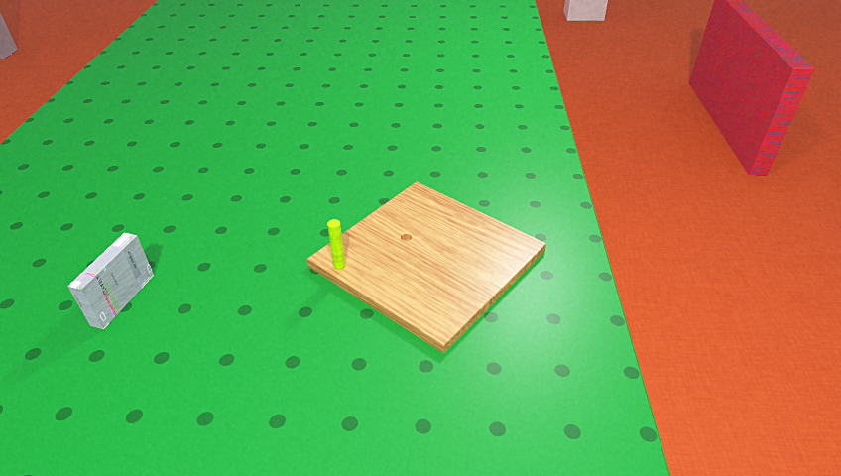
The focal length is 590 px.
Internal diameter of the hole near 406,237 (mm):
11 mm
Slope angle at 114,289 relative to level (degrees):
90 deg
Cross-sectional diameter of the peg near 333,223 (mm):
11 mm
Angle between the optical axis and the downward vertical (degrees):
49 deg
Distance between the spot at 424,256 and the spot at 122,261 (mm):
262 mm
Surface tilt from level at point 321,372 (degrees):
0 deg
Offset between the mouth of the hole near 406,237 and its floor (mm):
7 mm
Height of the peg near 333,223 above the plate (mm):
50 mm
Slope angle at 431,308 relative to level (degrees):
0 deg
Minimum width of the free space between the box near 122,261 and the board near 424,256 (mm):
142 mm
